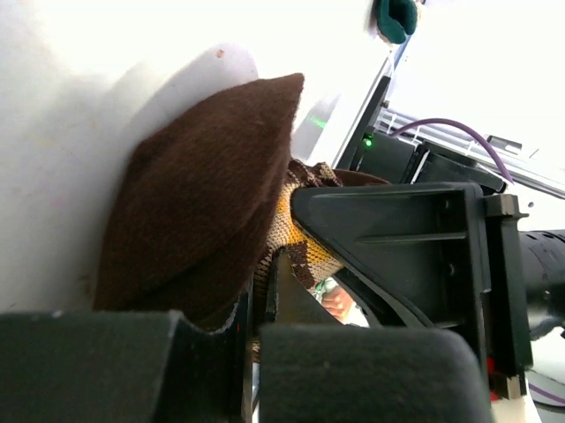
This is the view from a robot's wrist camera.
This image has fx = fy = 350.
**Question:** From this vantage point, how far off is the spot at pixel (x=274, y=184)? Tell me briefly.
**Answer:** The spot at pixel (x=274, y=184) appears at a camera distance of 9 centimeters.

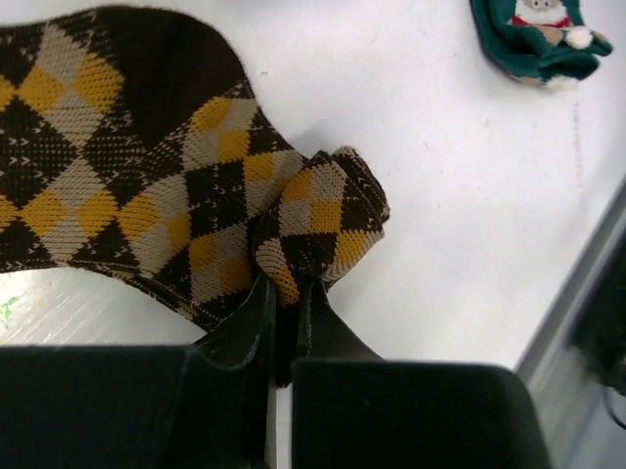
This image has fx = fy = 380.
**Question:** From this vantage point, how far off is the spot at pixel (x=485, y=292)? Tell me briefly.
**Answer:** The spot at pixel (x=485, y=292) appears at a camera distance of 22 centimeters.

